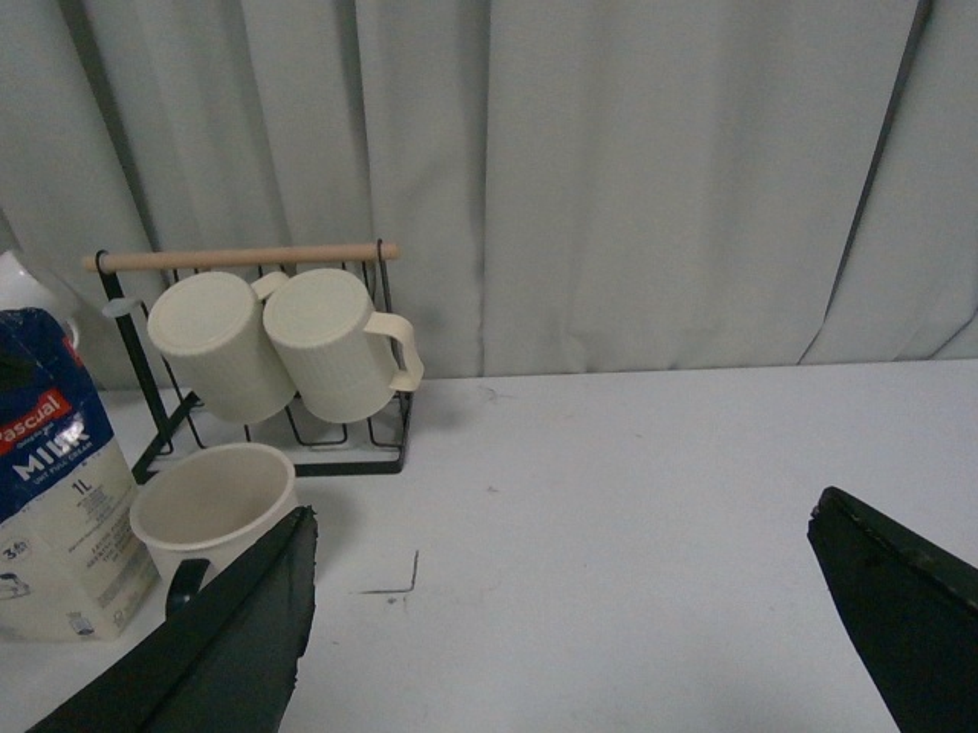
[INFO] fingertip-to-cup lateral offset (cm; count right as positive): -19.7
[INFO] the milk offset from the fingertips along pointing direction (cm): 18.1
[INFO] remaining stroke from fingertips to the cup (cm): 23.7
